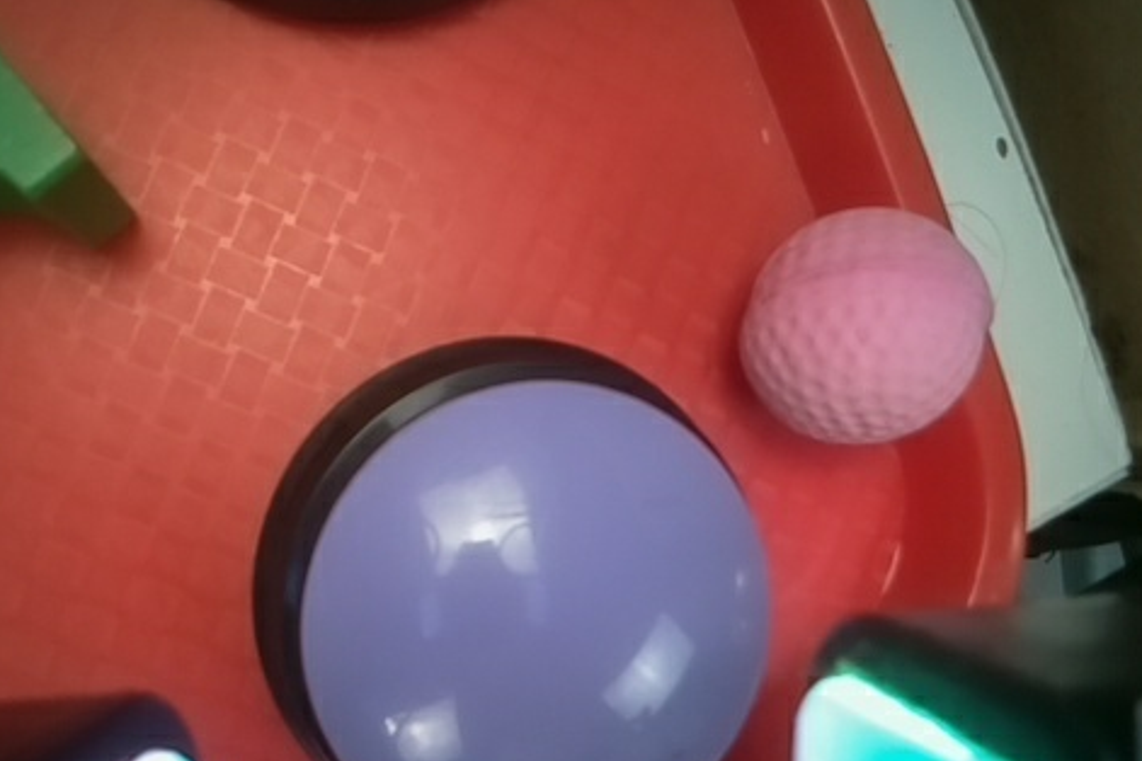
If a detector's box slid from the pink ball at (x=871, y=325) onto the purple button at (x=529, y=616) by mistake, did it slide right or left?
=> left
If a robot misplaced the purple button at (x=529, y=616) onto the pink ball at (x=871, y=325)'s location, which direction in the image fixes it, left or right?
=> left
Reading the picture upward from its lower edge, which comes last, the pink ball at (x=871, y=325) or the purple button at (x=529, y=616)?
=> the pink ball
